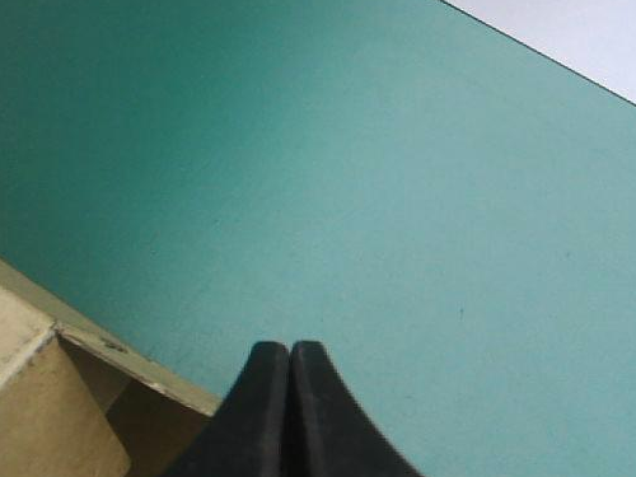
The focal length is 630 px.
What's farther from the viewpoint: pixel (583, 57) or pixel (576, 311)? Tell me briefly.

Pixel (583, 57).

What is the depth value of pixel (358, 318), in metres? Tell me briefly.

0.406m from the camera.

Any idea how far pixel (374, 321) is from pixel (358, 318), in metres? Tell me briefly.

Straight line: 0.011m.

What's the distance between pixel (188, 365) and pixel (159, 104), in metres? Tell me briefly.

Around 0.181m.

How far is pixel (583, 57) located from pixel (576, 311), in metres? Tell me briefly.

About 0.202m, straight-line.

